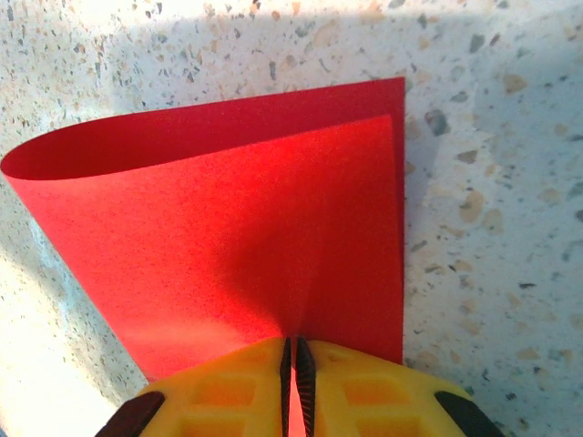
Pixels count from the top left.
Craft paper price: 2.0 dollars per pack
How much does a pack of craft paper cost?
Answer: 2.0 dollars
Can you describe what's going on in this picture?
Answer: A yellow and black gripper is at a folded red sheet that looks like paper, on a pale speckled surface.
Who's farther from the camera here, the point at (513, 155) or the point at (270, 358)?
Answer: the point at (270, 358)
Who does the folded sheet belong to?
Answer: The photo can't tell.
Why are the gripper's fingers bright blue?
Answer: They aren't blue; the gripper's fingers are yellow with black parts.
